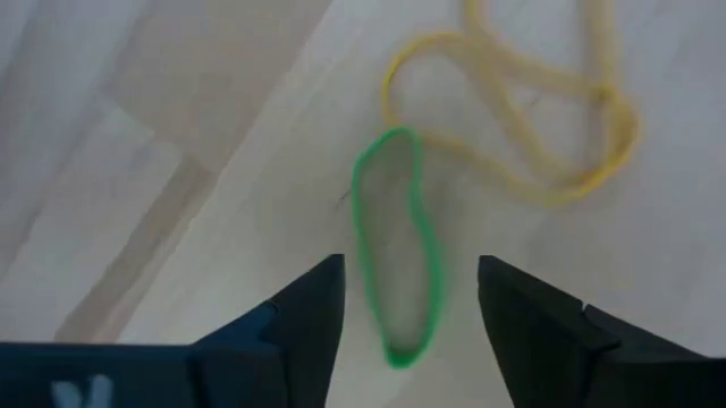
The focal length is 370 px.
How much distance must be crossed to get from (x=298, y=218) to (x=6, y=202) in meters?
0.107

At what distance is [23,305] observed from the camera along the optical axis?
136mm

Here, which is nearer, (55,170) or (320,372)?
(320,372)

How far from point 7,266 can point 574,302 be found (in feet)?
0.605

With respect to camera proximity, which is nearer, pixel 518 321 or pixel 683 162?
pixel 518 321

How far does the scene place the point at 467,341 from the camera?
124 mm

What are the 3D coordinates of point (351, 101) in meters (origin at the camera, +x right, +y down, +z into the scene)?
(-0.005, -0.033, 0.115)

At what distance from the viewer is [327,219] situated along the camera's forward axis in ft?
0.398

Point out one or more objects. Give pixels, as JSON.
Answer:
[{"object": "green rubber band", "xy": [396, 245]}]

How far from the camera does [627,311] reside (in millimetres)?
118

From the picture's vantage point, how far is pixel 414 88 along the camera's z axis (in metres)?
0.113

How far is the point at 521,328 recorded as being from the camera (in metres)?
0.079

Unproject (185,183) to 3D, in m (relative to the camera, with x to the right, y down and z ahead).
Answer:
(-0.061, -0.008, 0.123)

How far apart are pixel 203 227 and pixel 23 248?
0.070m

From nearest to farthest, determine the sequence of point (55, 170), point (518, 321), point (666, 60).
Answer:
point (518, 321) < point (666, 60) < point (55, 170)

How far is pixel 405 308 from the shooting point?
124 mm

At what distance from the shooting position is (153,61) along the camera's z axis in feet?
0.387

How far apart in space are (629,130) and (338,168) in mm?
89
